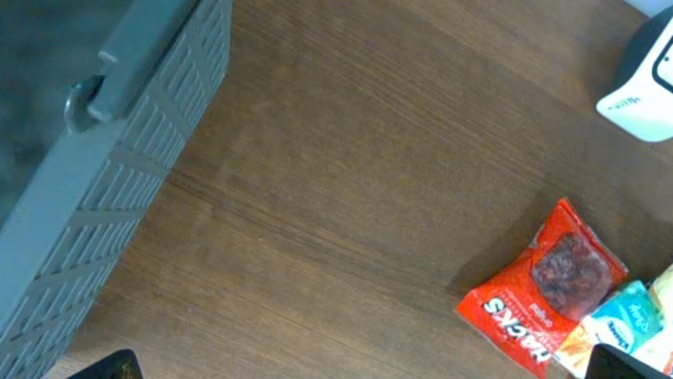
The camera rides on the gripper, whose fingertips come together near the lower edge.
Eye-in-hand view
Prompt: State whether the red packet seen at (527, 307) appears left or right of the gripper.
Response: Right, as far as I can tell.

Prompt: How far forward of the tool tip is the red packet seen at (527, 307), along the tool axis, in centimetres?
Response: 28.9 centimetres.

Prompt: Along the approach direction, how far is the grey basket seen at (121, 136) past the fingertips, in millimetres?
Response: Still 84 millimetres.

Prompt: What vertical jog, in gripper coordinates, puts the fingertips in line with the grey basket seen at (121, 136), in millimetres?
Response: Move 27 millimetres up.

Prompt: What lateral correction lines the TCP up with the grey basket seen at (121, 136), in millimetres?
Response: Should be 87 millimetres left.

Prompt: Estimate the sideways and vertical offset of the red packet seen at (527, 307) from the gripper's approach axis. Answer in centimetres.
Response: It's 15.9 centimetres right and 20.8 centimetres down.

